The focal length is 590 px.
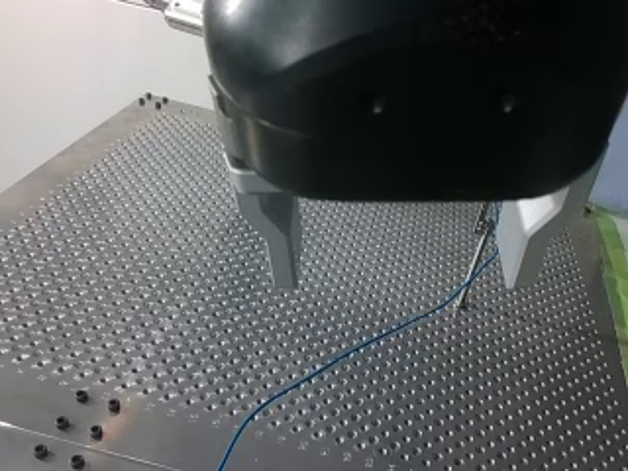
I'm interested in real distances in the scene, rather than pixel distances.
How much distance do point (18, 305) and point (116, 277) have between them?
9.9cm

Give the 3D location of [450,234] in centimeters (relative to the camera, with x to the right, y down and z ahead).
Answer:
(20.0, -0.2, 86.4)

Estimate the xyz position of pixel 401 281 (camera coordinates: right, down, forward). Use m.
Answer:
(0.111, 0.059, 0.749)

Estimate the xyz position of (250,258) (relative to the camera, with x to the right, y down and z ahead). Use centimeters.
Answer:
(-7.9, 2.8, 74.4)

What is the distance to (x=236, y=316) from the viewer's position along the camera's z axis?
0.650 metres

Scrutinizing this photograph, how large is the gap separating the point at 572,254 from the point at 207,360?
57.3 centimetres

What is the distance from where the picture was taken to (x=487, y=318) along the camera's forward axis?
2.326 ft

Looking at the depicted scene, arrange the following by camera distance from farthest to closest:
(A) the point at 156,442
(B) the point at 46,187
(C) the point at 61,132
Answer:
1. (C) the point at 61,132
2. (B) the point at 46,187
3. (A) the point at 156,442

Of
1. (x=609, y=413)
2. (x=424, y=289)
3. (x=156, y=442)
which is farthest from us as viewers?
(x=424, y=289)

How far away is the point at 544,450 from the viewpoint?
551 mm

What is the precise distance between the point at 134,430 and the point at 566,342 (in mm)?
490

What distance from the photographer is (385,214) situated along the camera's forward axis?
2.911 ft

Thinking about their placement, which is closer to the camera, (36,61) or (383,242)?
(383,242)

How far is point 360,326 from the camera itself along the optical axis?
66.4 centimetres

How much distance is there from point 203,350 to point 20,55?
1403 millimetres

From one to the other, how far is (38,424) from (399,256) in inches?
18.40

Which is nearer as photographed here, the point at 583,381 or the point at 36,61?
the point at 583,381

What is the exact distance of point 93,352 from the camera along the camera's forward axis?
1.898 feet

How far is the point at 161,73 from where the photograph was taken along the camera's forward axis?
1599 millimetres

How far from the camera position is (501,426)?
0.569 m

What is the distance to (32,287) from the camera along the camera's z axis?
642 mm

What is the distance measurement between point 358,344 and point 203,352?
0.532 ft

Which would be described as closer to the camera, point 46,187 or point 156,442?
point 156,442
